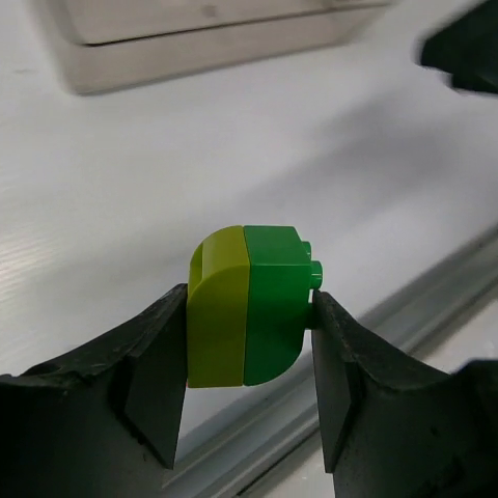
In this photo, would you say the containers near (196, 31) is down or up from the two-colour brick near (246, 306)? Up
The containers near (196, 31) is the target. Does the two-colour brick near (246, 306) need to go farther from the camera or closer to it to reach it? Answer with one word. Farther
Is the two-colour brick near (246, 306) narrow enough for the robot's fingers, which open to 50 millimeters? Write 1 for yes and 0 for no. 1
